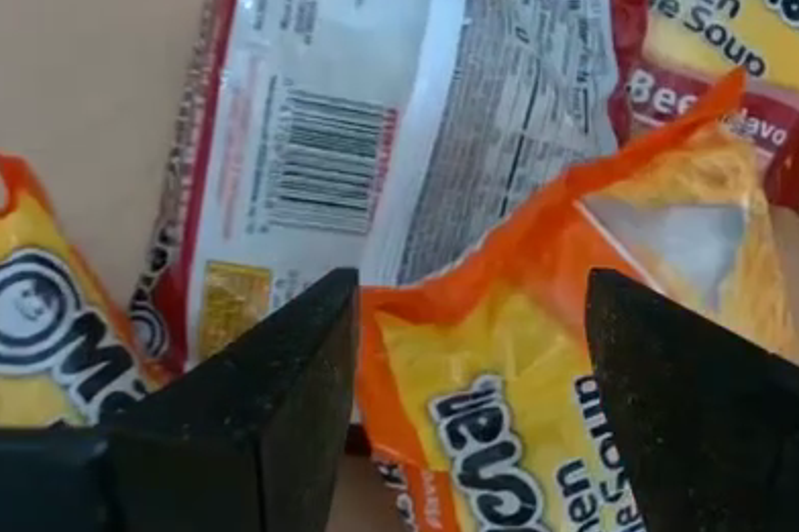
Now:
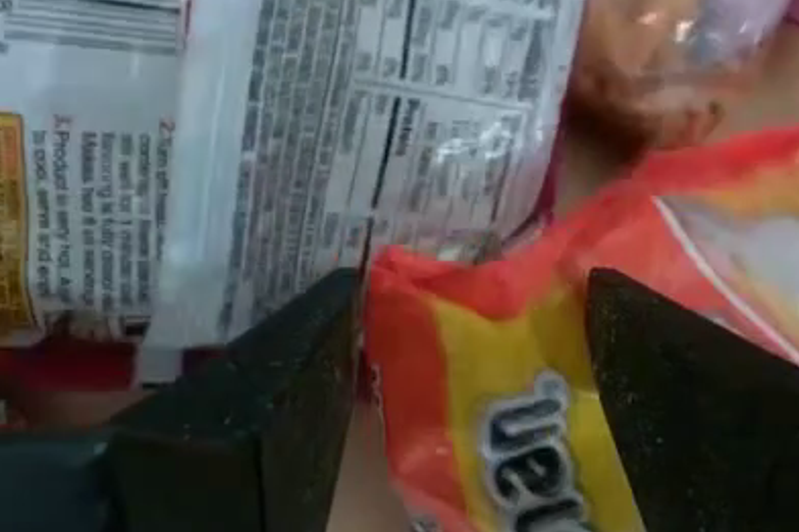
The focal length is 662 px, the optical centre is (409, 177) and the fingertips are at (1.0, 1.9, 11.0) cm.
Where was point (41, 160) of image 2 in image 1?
[277, 297]
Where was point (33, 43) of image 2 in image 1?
[283, 227]
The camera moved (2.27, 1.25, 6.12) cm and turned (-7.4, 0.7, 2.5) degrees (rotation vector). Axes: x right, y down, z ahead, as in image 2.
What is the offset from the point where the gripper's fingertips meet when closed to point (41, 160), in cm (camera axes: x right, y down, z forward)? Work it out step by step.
Same point in image 1: (277, 297)
Lens distortion: small
Without the rotation = (277, 297) rotated by (7.4, -0.7, -2.5) degrees = (274, 216)
Shift in x = 274 − 41 = 233 px
Pixels from centre = 274 − 409 = -135 px
Depth = (focal length × move right − pixels from centre × move ahead) / shift = (662 × 2.27 − (-135) × 6.12) / 233 = (1502.74 − (-826.2)) / 233 = 2328.94 / 233 = 10.0 cm
Right of the camera = (x − centre x) × depth / focal length = (41 − 409) × 10.0 / 662 = -5.6 cm
Down from the camera = (y − centre y) × depth / focal length = (160 − 177) × 10.0 / 662 = -0.3 cm
From the fingertips = (right, down, depth) − fingertips = (-5.6, -0.3, 10.0) − (1.0, 1.9, 11.0) = (-6.6, -2.2, -1.0) cm
Between the fingers? no
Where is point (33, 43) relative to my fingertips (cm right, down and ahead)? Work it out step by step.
Same point in image 1: (283, 227)
Lens distortion: small
Without the rotation = (283, 227) rotated by (7.4, -0.7, -2.5) degrees = (275, 147)
Shift in x = 275 − 33 = 242 px
Pixels from centre = 275 − 409 = -134 px
Depth = (focal length × move right − pixels from centre × move ahead) / shift = (662 × 2.27 − (-134) × 6.12) / 242 = (1502.74 − (-820.08)) / 242 = 2322.82 / 242 = 9.6 cm
Right of the camera = (x − centre x) × depth / focal length = (33 − 409) × 9.6 / 662 = -5.5 cm
Down from the camera = (y − centre y) × depth / focal length = (43 − 177) × 9.6 / 662 = -1.9 cm
From the fingertips = (right, down, depth) − fingertips = (-5.5, -1.9, 9.6) − (1.0, 1.9, 11.0) = (-6.5, -3.8, -1.4) cm
Between the fingers? no
